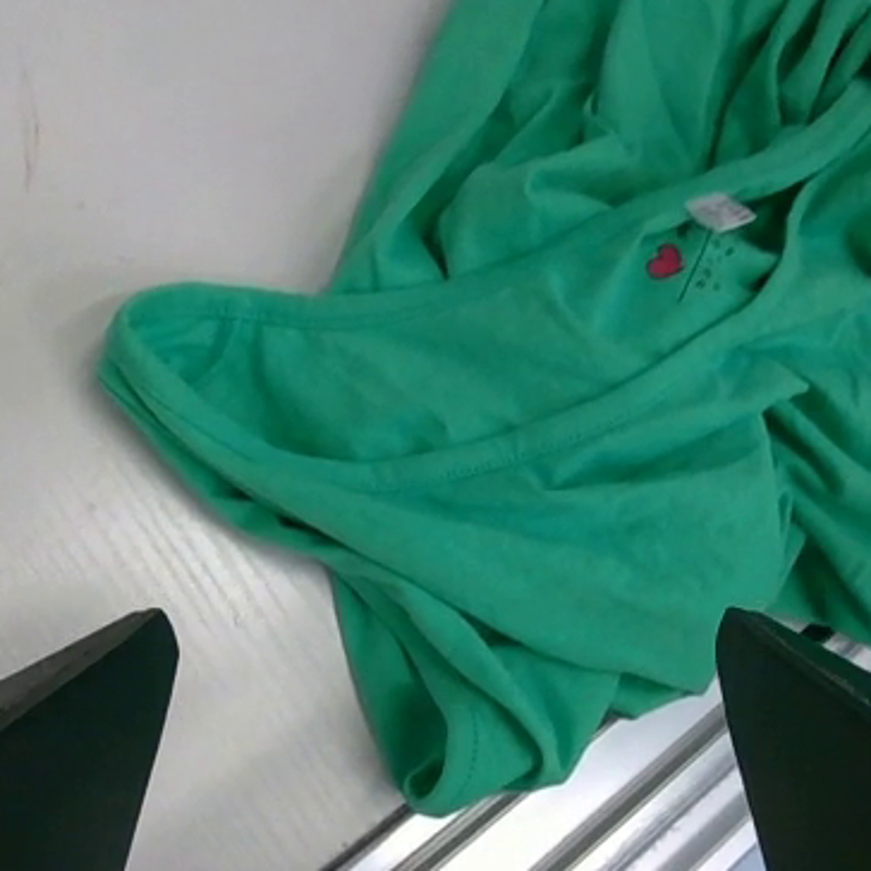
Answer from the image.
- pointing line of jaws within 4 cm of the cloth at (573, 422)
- No.
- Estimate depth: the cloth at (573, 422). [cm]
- I'd say 28.3 cm.
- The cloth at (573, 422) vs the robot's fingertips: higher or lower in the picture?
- The cloth at (573, 422) is higher in the picture.
